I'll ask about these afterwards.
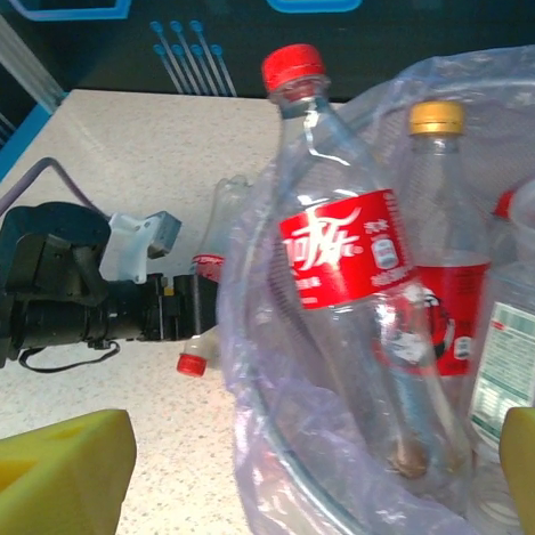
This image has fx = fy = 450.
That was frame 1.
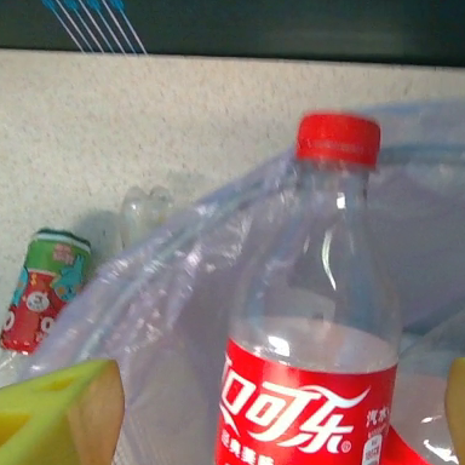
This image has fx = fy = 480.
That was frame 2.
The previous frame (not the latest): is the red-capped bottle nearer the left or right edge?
right
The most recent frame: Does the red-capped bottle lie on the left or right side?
right
